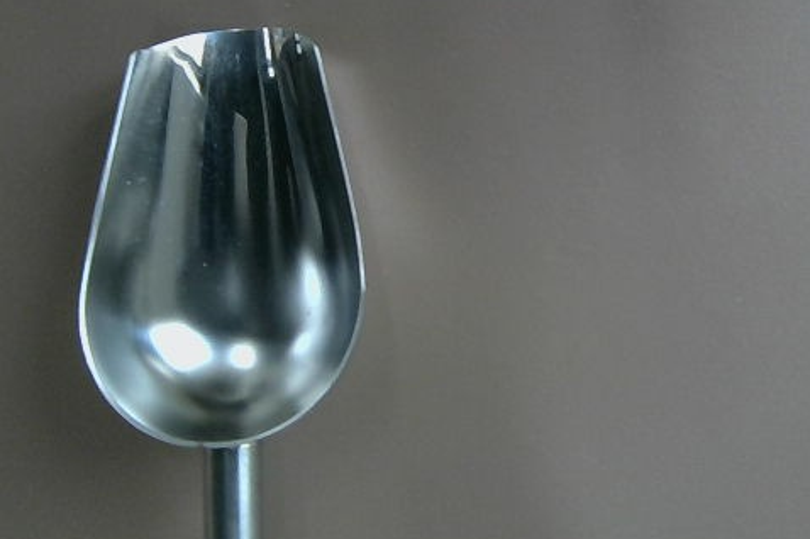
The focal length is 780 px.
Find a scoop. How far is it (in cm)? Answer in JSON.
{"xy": [221, 290], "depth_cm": 29.1}
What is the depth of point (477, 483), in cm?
31.9
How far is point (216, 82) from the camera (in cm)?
29.5
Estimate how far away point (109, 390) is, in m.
0.29
